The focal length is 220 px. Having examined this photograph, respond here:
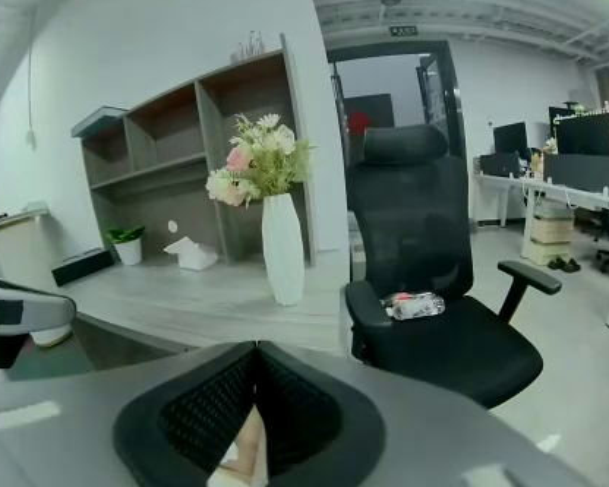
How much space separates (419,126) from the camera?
2.719 feet

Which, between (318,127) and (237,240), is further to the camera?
(237,240)

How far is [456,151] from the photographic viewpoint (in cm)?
267.3

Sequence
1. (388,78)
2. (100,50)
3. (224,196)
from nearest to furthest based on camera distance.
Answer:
(224,196) → (100,50) → (388,78)

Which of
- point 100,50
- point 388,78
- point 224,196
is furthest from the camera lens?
point 388,78

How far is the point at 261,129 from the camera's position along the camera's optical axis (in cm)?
28.5

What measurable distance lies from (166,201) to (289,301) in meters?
0.638

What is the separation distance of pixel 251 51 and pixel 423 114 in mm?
3412

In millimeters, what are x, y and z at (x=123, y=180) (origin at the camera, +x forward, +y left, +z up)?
(624, 652, 230)

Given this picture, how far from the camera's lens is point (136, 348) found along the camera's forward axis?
746mm

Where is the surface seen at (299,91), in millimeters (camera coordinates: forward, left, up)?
(502, 0, 389)

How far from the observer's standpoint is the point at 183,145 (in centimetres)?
64.0

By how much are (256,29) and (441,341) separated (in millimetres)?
1054

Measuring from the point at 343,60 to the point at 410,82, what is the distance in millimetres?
1045

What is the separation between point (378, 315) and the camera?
49.7 cm

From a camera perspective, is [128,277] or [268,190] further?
[128,277]

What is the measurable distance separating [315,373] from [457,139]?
11.583 feet

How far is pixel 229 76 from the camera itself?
1.590 feet

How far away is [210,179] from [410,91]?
12.179 ft

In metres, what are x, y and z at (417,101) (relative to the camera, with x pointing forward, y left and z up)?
(2.865, -1.764, 2.053)

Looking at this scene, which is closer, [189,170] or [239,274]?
[239,274]

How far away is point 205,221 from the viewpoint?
72.7cm

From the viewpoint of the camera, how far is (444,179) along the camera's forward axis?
83.2 cm
